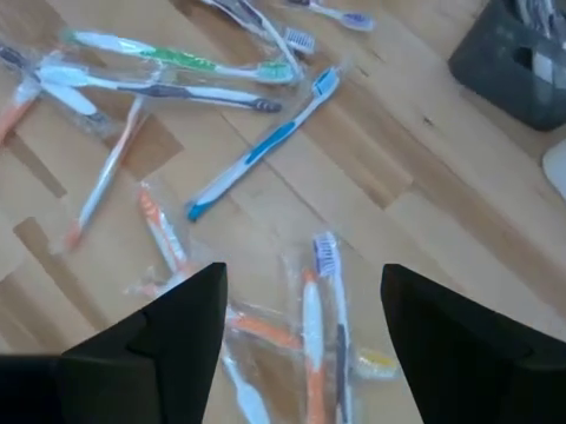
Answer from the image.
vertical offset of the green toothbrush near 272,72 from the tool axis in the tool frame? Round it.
Up: 5 cm.
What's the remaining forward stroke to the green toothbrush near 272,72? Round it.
~25 cm.
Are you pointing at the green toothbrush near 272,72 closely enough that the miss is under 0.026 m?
No.
